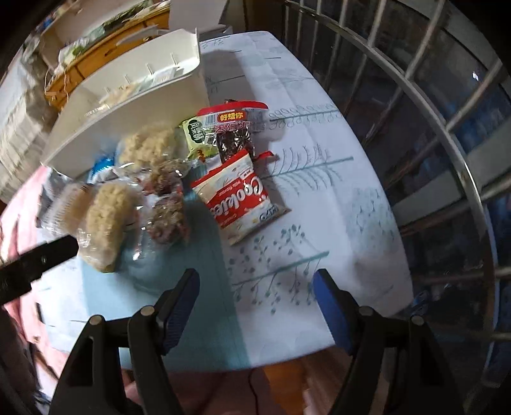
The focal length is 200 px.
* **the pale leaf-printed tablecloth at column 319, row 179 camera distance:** 224 millimetres.
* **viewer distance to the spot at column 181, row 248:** 211 millimetres.
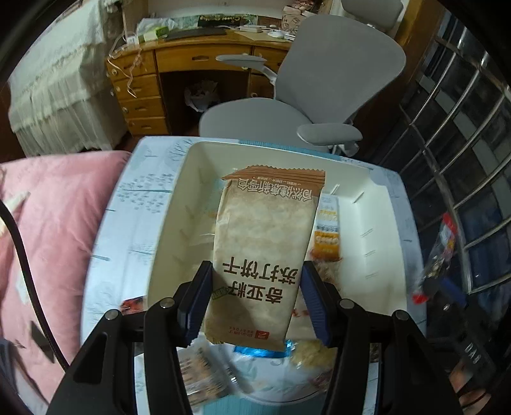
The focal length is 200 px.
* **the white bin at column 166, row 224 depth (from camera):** 212 millimetres.
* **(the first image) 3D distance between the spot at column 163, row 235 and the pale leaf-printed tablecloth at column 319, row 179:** 186 millimetres.
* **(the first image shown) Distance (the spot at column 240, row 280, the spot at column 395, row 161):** 386 millimetres.
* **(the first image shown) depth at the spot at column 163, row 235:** 180 millimetres.
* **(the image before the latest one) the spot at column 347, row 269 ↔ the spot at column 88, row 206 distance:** 327 millimetres.
